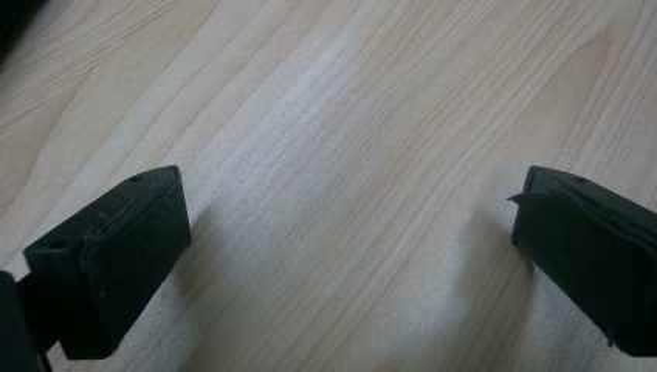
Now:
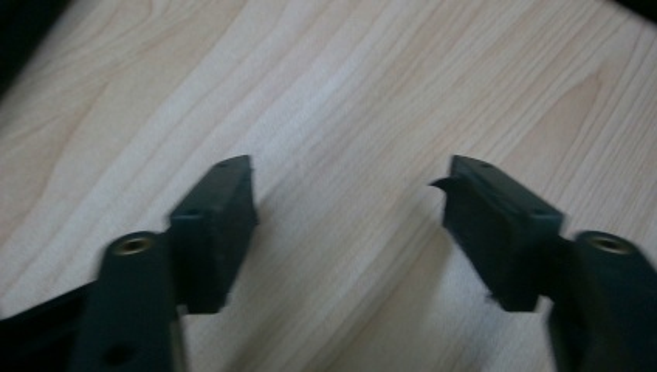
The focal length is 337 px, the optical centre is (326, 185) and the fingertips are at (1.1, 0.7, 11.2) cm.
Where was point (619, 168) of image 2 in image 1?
[638, 124]
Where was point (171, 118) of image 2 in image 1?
[160, 99]
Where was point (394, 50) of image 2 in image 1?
[390, 19]
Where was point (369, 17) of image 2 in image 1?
out of view
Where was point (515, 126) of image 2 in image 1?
[523, 88]
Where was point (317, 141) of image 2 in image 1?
[309, 119]
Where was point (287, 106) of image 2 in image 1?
[280, 81]
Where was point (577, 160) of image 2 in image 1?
[592, 119]
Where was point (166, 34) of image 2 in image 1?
[153, 17]
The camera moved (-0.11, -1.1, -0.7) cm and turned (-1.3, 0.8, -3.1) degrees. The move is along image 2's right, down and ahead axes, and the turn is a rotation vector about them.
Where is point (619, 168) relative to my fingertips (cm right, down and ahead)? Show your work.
In image 1: (638, 124)
Lens distortion: small
Without the rotation = (638, 124) rotated by (1.3, -0.8, 3.1) degrees = (634, 134)
Disparity in y = 134 - 168 = -34 px
Pixels from centre = 134 - 185 = -51 px
Depth = (focal length * move down - pixels from centre * move ahead) / disparity = (337 * (-1.1) - (-51) * (-0.7)) / (-34) = (-370.7 - 35.7) / (-34) = -406.4 / (-34) = 12.0 cm
Right of the camera = (x - centre x) * depth / focal length = (619 - 326) * 12.0 / 337 = 10.4 cm
Down from the camera = (y - centre y) * depth / focal length = (168 - 185) * 12.0 / 337 = -0.6 cm
Offset = (right, down, depth) - fingertips = (10.4, -0.6, 12.0) - (1.1, 0.7, 11.2) = (9.3, -1.3, 0.8) cm
Between the fingers? no
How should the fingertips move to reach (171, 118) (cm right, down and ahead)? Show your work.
In image 1: (160, 99)
Lens distortion: small
Without the rotation = (160, 99) rotated by (1.3, -0.8, 3.1) degrees = (158, 81)
Disparity in y = 81 - 118 = -37 px
Pixels from centre = 81 - 185 = -104 px
Depth = (focal length * move down - pixels from centre * move ahead) / disparity = (337 * (-1.1) - (-104) * (-0.7)) / (-37) = (-370.7 - 72.8) / (-37) = -443.5 / (-37) = 12.0 cm
Right of the camera = (x - centre x) * depth / focal length = (171 - 326) * 12.0 / 337 = -5.5 cm
Down from the camera = (y - centre y) * depth / focal length = (118 - 185) * 12.0 / 337 = -2.4 cm
Offset = (right, down, depth) - fingertips = (-5.5, -2.4, 12.0) - (1.1, 0.7, 11.2) = (-6.6, -3.1, 0.8) cm
Between the fingers? no
